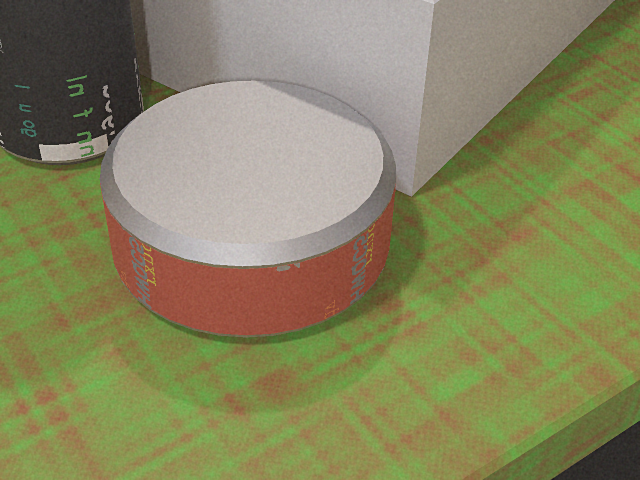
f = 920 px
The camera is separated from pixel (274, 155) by 26.3 centimetres.
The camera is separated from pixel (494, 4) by 29.6 centimetres.
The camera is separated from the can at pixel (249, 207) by 24.6 centimetres.
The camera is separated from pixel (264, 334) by 25.3 centimetres.
